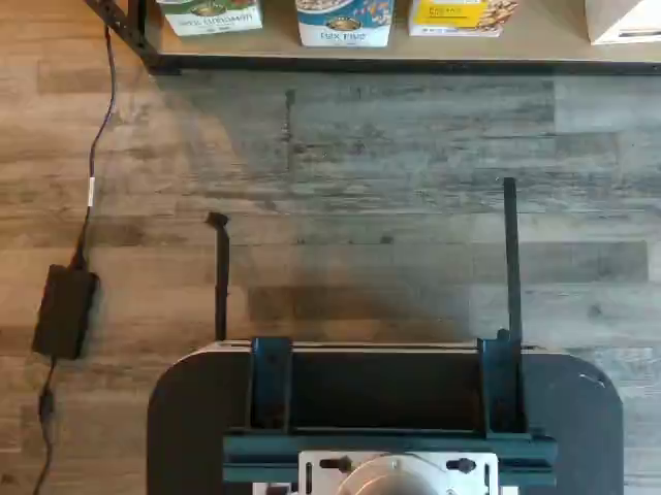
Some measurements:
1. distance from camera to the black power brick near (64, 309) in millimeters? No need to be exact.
989 millimeters.
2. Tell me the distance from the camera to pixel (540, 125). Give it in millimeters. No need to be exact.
985 millimeters.
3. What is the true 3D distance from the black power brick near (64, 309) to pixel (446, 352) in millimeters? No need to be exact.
638 millimeters.
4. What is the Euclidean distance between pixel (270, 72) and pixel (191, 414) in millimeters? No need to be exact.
571 millimeters.
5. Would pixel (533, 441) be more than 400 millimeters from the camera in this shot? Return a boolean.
True
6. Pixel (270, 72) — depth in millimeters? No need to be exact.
995 millimeters.
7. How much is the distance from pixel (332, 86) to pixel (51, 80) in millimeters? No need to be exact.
451 millimeters.
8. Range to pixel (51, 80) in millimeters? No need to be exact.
1007 millimeters.
